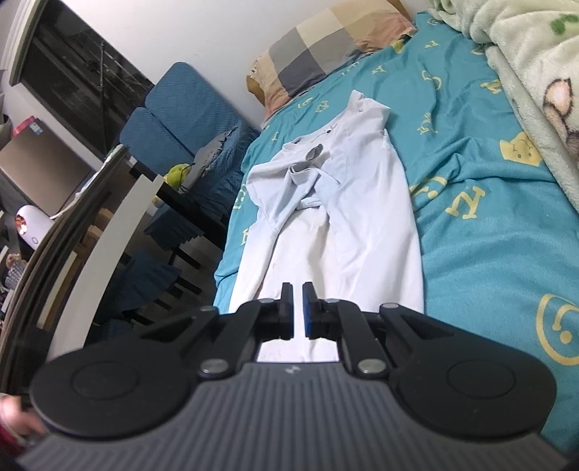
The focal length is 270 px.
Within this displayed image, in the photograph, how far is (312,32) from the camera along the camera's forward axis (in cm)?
91.7

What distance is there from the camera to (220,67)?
124.5 centimetres

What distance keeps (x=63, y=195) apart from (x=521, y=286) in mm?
2316

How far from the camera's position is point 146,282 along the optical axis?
1166mm

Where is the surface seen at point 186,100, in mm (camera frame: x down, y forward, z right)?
(-712, 1321, -611)

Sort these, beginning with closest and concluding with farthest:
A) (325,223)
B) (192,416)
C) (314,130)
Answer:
(192,416) → (325,223) → (314,130)

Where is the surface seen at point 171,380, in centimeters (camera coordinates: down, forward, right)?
(3.4, 4.8, -2.7)

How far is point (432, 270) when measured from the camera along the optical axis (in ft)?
0.828

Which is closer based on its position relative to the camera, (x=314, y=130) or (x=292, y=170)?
(x=292, y=170)

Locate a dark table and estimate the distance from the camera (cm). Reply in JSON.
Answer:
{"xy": [65, 246], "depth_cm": 56.8}

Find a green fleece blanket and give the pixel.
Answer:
(525, 73)

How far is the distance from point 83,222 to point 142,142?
98.5cm

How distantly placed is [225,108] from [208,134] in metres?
0.183

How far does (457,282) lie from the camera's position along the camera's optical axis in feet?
0.754

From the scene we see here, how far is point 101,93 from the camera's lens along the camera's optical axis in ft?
4.446

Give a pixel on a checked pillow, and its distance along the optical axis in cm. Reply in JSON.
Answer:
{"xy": [326, 47], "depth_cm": 88.8}

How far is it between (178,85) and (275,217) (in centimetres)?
127.0

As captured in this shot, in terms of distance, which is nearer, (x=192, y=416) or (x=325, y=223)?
(x=192, y=416)

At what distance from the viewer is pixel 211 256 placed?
160.2 cm

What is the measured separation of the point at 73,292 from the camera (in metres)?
0.524
